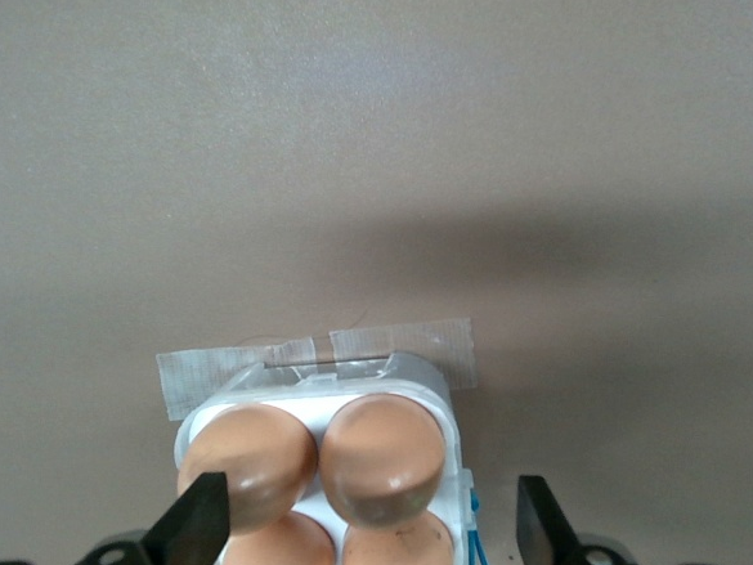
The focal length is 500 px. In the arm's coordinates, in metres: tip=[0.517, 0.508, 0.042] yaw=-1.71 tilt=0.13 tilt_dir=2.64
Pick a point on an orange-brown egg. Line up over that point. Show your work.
Orange-brown egg: pixel (385, 458)
Spot straight below the gripper: (377, 487)
Error right in the picture ~ 0.003 m
Error up in the picture ~ 0.013 m
Picture right, in the arm's axes = (cos(yaw), sin(yaw)) = (cos(-1.71), sin(-1.71)) = (-0.139, -0.990)
Picture up, in the arm's axes = (-sin(yaw), cos(yaw)) = (0.990, -0.139)
Move = error right * picture right + error up * picture up = 0.003 * (-0.139, -0.990) + 0.013 * (0.990, -0.139) = (0.012, -0.005) m
Goal = tip + move = (0.517, 0.508) + (0.012, -0.005) = (0.529, 0.503) m
Length of the move = sqrt(0.012**2 + (-0.005)**2) = 0.013 m
Already lined up (within 0.02 m)? 0.013 < 0.02, so yes
